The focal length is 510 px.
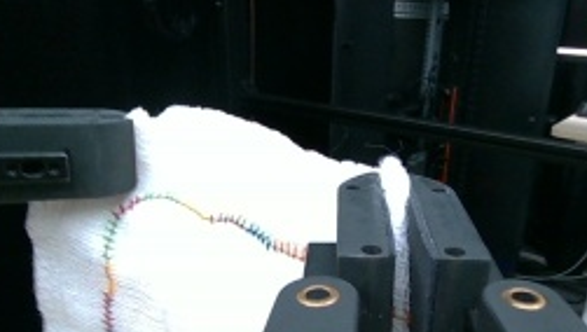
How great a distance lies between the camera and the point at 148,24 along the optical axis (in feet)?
4.40

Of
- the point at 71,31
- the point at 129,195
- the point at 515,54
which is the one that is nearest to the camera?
the point at 129,195

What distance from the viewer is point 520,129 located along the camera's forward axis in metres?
1.52

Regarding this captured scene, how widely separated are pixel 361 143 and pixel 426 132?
0.40m

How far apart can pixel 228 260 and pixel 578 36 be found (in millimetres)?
1553

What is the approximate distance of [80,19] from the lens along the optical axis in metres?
1.22

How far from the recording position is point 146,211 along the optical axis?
6.32 inches

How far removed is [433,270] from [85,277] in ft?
0.40

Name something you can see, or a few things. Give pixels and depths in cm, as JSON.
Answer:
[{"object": "towel", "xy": [195, 260], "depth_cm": 15.0}]

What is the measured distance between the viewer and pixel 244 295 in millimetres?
140

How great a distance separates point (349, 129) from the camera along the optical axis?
1.50m

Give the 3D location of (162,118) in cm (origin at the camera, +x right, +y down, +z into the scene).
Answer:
(-4.2, -1.5, 17.3)

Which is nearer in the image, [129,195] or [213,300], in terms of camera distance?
[213,300]

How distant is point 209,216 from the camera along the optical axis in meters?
0.15

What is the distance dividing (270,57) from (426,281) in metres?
1.47

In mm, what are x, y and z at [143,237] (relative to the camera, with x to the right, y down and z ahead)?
(-44, 22, 157)

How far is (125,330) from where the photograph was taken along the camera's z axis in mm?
154

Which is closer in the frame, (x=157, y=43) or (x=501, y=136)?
(x=501, y=136)
